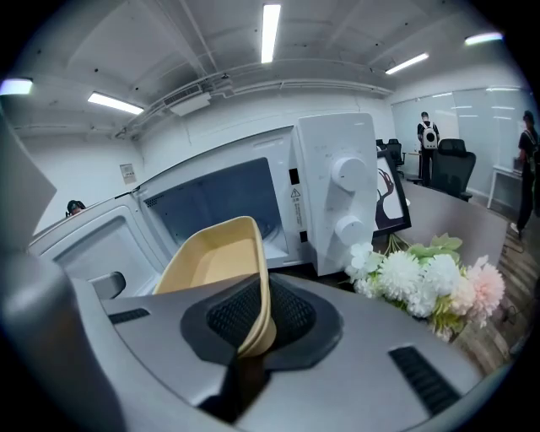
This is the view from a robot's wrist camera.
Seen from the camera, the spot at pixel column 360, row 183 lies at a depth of 128 mm.
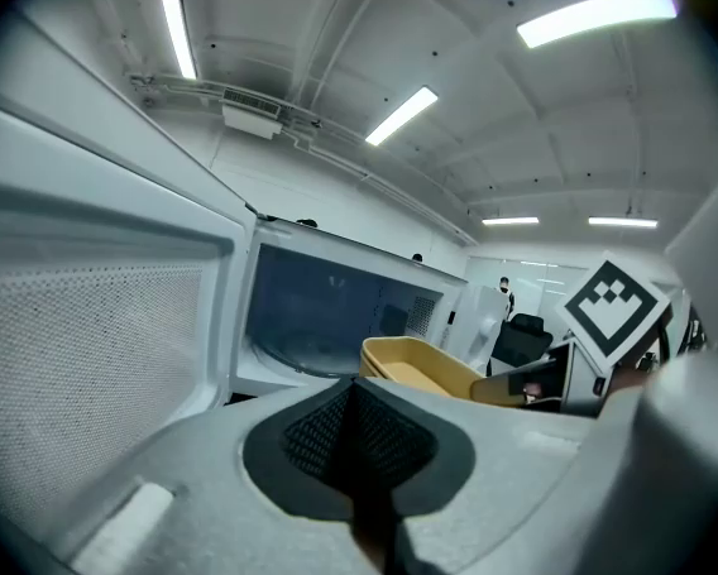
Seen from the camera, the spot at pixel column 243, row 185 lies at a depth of 2849 mm.
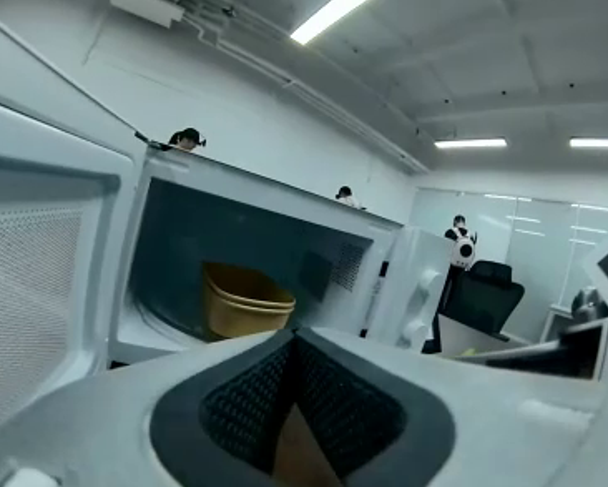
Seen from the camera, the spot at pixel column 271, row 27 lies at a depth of 2433 mm.
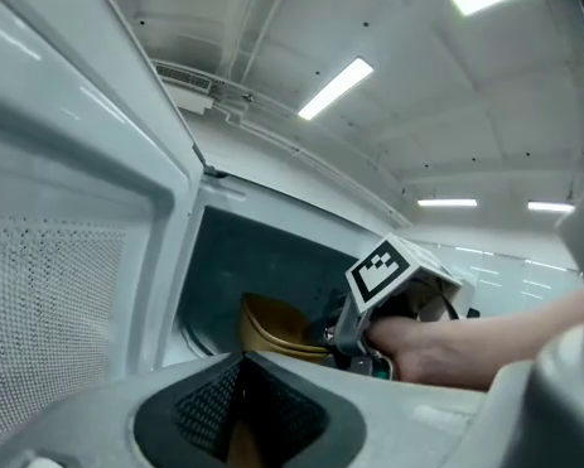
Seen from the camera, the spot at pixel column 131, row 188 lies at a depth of 70 mm.
